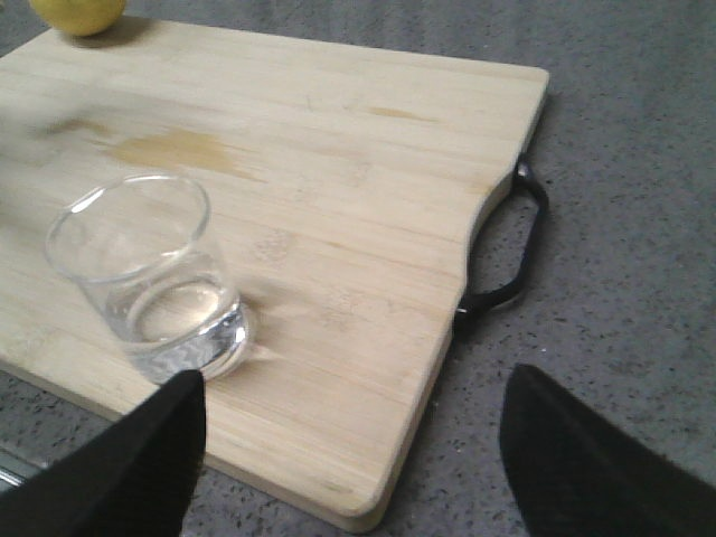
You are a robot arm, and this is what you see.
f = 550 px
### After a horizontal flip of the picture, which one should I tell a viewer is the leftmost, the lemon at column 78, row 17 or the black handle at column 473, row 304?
the black handle

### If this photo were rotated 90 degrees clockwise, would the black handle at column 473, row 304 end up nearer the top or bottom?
bottom

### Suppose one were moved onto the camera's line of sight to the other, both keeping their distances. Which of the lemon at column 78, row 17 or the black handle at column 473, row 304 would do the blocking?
the black handle

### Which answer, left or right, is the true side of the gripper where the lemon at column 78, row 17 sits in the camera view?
left

